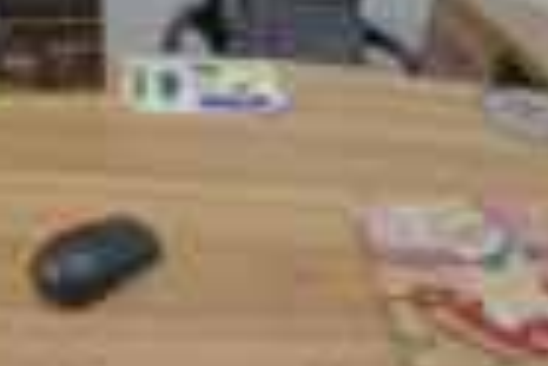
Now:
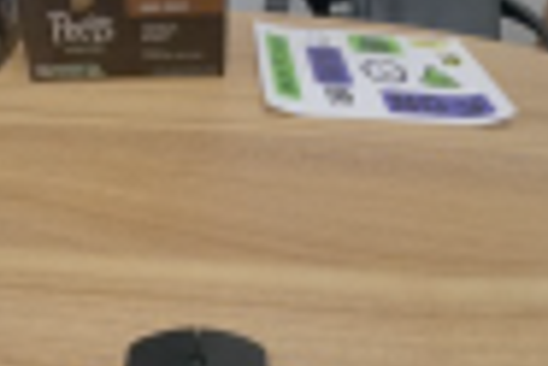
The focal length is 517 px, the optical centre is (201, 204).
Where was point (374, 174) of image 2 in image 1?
[177, 138]
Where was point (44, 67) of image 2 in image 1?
out of view
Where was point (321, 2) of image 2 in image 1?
[218, 38]
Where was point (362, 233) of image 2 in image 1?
[161, 164]
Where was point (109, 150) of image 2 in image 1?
[33, 128]
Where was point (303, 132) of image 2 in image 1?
[141, 119]
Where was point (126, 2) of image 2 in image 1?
[47, 47]
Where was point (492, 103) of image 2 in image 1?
[272, 100]
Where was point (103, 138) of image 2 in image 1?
[31, 123]
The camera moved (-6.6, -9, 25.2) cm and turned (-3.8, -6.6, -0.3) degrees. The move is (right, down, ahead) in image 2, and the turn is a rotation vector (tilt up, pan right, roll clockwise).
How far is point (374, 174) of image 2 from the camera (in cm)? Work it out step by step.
Same point in image 1: (177, 138)
Lens distortion: too large to triangulate
Depth by eye ≈ 30.0 cm
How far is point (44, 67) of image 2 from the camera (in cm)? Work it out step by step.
Same point in image 1: out of view, so can't triangulate
Depth by eye ≈ 36.3 cm
